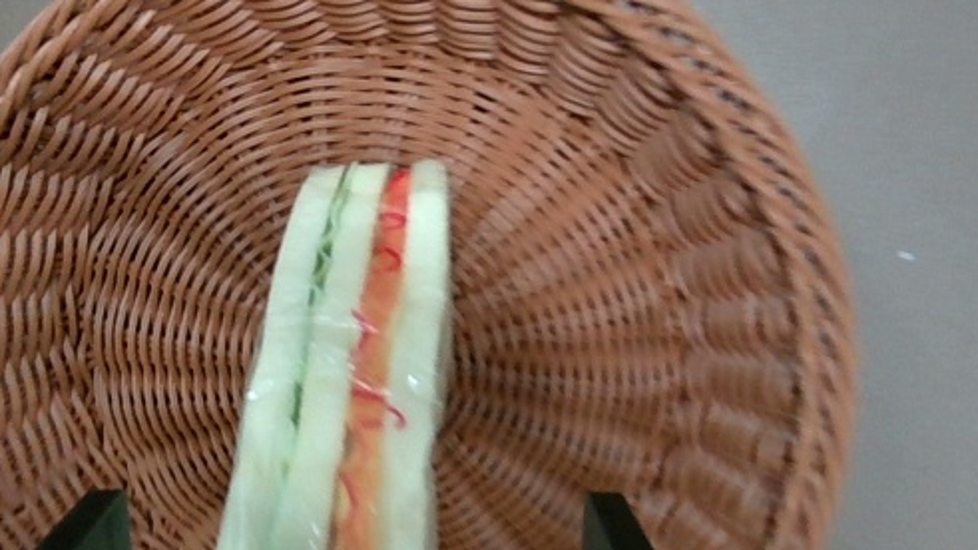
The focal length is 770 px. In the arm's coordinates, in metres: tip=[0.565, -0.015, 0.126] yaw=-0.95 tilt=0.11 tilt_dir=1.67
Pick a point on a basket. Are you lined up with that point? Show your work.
Basket: pixel (634, 226)
Spot straight below the gripper: (379, 459)
Offset right in the picture: about 0.076 m
Offset up in the picture: about 0.050 m
Picture right, in the arm's axes = (cos(yaw), sin(yaw)) = (cos(-0.95), sin(-0.95)) = (0.582, -0.813)
Picture up, in the arm's axes = (-sin(yaw), cos(yaw)) = (0.813, 0.582)
Move = offset right * picture right + offset up * picture up = 0.076 * (0.582, -0.813) + 0.050 * (0.813, 0.582) = (0.085, -0.033) m
Target = tip + move = (0.565, -0.015) + (0.085, -0.033) = (0.650, -0.048) m
Length of the move = sqrt(0.085^2 + (-0.033)^2) = 0.091 m
Lined up (within 0.02 m)? 0.091 >= 0.02, so no
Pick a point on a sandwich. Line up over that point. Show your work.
Sandwich: pixel (345, 425)
Spot straight below the gripper: (379, 459)
Offset right in the picture: about -0.008 m
Offset up in the picture: about 0.007 m
Picture right, in the arm's axes = (cos(yaw), sin(yaw)) = (cos(-0.95), sin(-0.95)) = (0.582, -0.813)
Picture up, in the arm's axes = (-sin(yaw), cos(yaw)) = (0.813, 0.582)
Move = offset right * picture right + offset up * picture up = -0.008 * (0.582, -0.813) + 0.007 * (0.813, 0.582) = (0.001, 0.011) m
Target = tip + move = (0.565, -0.015) + (0.001, 0.011) = (0.566, -0.004) m
Length of the move = sqrt(0.001^2 + 0.011^2) = 0.011 m
Lined up before the move (within 0.02 m)? 0.011 < 0.02, so yes
